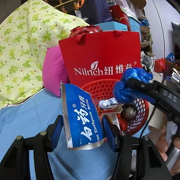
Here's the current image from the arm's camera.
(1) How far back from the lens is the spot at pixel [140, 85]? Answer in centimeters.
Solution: around 12.0 centimeters
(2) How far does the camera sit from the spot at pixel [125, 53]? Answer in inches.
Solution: around 10.9 inches
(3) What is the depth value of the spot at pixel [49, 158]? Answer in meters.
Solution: around 0.204 meters
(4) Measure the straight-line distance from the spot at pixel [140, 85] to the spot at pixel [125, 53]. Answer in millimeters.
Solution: around 211 millimeters
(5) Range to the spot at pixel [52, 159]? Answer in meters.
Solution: around 0.200 meters
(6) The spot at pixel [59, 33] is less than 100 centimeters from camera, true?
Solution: yep
